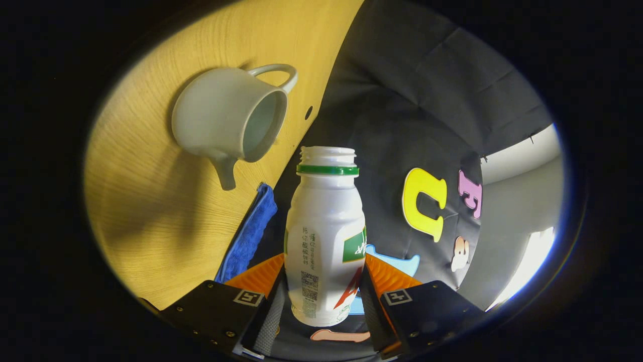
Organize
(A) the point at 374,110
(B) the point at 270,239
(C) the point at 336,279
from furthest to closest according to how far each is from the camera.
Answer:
1. (A) the point at 374,110
2. (B) the point at 270,239
3. (C) the point at 336,279

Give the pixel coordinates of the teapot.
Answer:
(226, 121)

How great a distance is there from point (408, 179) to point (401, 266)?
378mm

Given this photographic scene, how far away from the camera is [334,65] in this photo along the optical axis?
0.459 m

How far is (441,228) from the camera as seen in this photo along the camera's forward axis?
556 mm

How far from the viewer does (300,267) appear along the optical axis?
0.299 feet

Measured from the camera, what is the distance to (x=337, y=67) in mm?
462

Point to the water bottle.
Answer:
(325,236)

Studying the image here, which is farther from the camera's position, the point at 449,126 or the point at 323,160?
the point at 449,126

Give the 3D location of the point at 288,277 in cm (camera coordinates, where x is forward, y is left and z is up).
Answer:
(10.2, 2.6, -8.1)

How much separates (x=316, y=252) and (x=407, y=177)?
1.957ft

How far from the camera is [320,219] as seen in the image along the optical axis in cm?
8.4

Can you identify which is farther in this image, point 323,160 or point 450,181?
point 450,181

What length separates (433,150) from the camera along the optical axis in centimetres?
60.9

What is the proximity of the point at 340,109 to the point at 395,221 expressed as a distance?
496 mm

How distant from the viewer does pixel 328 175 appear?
86 mm

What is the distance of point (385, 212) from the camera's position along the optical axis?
1.675 feet

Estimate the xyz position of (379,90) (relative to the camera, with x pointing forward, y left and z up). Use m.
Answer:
(0.521, -0.233, 0.441)

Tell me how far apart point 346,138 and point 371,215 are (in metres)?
0.318
